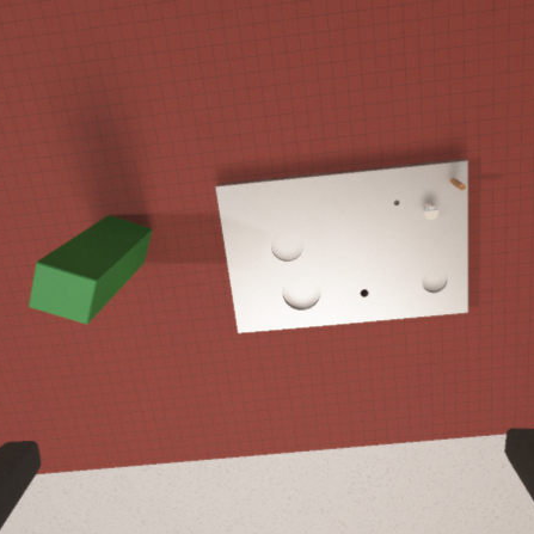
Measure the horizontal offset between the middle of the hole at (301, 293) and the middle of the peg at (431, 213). 4.6 inches
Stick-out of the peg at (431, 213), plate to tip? 0.4 inches
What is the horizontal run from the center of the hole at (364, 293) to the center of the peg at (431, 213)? 3.2 inches
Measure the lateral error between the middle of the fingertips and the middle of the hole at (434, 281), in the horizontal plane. 5.0 inches
